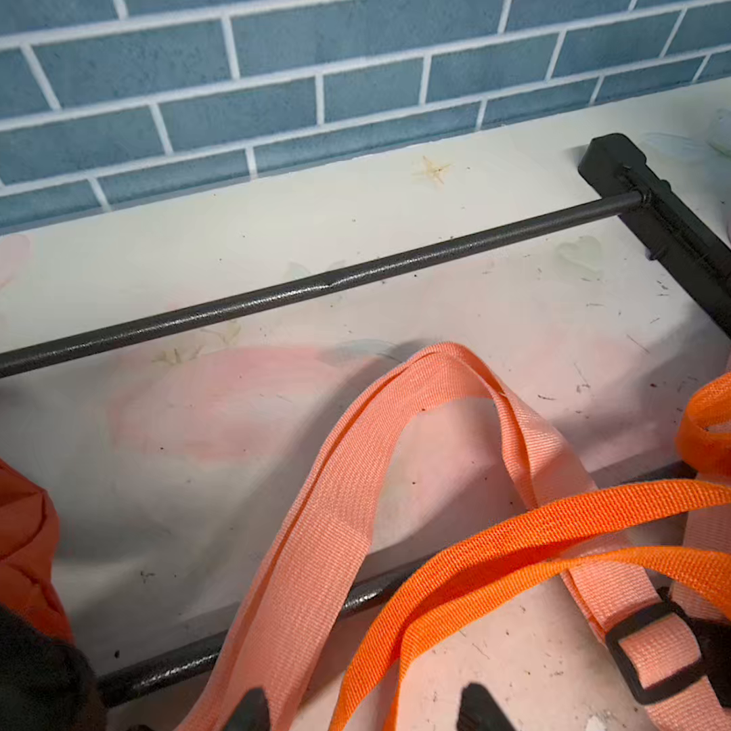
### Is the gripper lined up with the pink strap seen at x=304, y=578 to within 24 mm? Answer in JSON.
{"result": false}

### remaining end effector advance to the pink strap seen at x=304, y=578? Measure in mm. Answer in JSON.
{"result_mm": 83}

